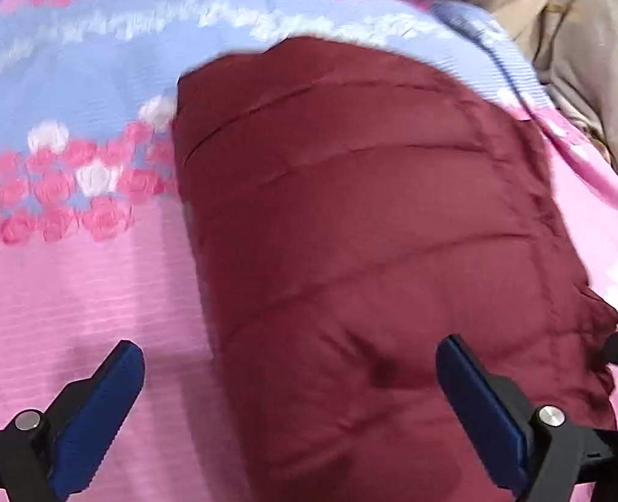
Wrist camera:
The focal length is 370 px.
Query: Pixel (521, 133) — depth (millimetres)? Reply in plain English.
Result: Pixel (521, 133) lies at roughly 246 mm from the camera.
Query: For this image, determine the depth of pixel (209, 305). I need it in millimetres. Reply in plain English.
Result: The depth of pixel (209, 305) is 214 mm.
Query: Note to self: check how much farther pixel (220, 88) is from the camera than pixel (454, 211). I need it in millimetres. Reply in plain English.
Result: How much farther pixel (220, 88) is than pixel (454, 211) from the camera: 44 mm.
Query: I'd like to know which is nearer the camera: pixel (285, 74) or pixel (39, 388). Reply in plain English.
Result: Between pixel (285, 74) and pixel (39, 388), the lens is nearest to pixel (39, 388).
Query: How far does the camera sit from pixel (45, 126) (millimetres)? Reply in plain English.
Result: The depth of pixel (45, 126) is 246 mm.
